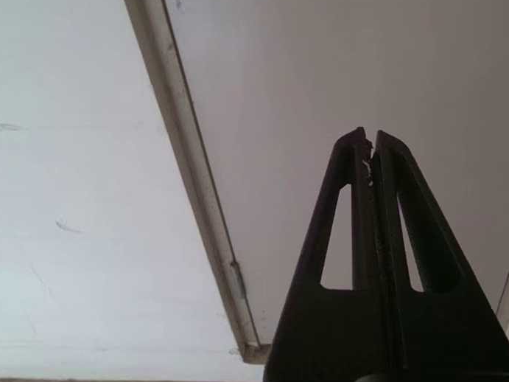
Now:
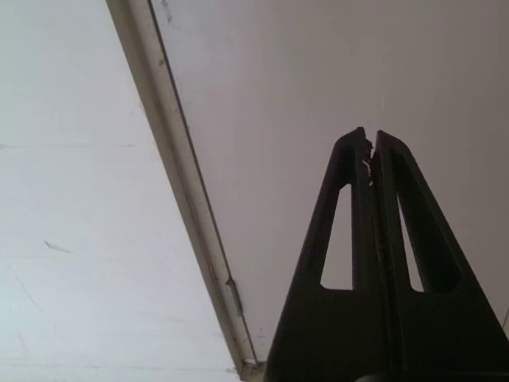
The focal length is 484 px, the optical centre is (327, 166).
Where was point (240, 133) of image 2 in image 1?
[244, 115]
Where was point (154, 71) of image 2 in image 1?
[163, 55]
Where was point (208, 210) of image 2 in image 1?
[213, 192]
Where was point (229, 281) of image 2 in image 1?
[233, 262]
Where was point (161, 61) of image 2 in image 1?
[170, 45]
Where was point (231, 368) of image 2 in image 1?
[234, 349]
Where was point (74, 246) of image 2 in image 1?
[84, 227]
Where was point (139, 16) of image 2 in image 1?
[149, 2]
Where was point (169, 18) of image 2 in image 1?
[177, 4]
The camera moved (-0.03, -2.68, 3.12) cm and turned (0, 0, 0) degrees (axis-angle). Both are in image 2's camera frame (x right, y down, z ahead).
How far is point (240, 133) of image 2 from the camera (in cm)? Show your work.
In image 1: (244, 115)
Lens distortion: small
With the camera's turn undone = (244, 115) rotated by (0, 0, 0) degrees = (244, 115)
Disparity in y = 115 - 133 = -18 px
Pixels from centre = 115 - 166 = -51 px
Depth = (focal length · move down - pixels from centre · move ahead) / disparity = (484 · (-2.68) - (-51) · 3.12) / (-18) = (-1297.12 - (-159.12)) / (-18) = -1138 / (-18) = 63.2 cm
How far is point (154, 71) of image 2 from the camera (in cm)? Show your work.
In image 1: (163, 55)
Lens distortion: small
With the camera's turn undone = (163, 55) rotated by (0, 0, 0) degrees = (163, 55)
Disparity in y = 55 - 71 = -16 px
Pixels from centre = 55 - 166 = -111 px
Depth = (focal length · move down - pixels from centre · move ahead) / disparity = (484 · (-2.68) - (-111) · 3.12) / (-16) = (-1297.12 - (-346.32)) / (-16) = -950.8 / (-16) = 59.4 cm
